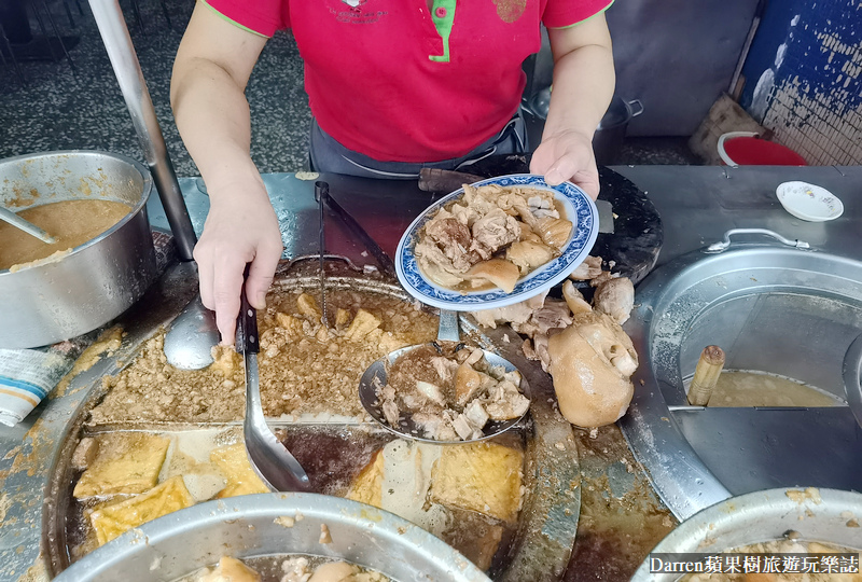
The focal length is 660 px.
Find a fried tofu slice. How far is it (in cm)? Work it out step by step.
Position in the image: (139, 509)
Edge pixels: (93, 528), (188, 489)
Size in pixels = sqrt((188 - 93)^2 + (528 - 489)^2) = 103 px
Real size: about 8.8 cm
Depth = focal length * real size / size in pixels = 660 * 8.8 / 103 = 56.4 cm
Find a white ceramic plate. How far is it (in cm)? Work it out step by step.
Position in the image: (527, 283)
Edge pixels: (402, 283), (598, 219)
Size in pixels = sqrt((598 - 402)^2 + (283 - 219)^2) = 206 px
Real size: about 20.9 cm
Depth = focal length * real size / size in pixels = 660 * 20.9 / 206 = 67.0 cm
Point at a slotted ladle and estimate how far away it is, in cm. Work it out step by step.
Position in the image: (406, 421)
Edge pixels: (359, 391), (525, 380)
Size in pixels = sqrt((525 - 359)^2 + (391 - 380)^2) = 166 px
Real size: about 16.5 cm
Depth = focal length * real size / size in pixels = 660 * 16.5 / 166 = 65.6 cm
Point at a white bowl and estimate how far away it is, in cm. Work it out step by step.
Position in the image: (809, 202)
Edge pixels: (776, 191), (843, 211)
Size in pixels = sqrt((843 - 776)^2 + (211 - 191)^2) = 70 px
Real size: about 9.6 cm
Depth = focal length * real size / size in pixels = 660 * 9.6 / 70 = 90.5 cm
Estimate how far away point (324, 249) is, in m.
0.81
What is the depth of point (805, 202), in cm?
89.9
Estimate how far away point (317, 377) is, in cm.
68.2
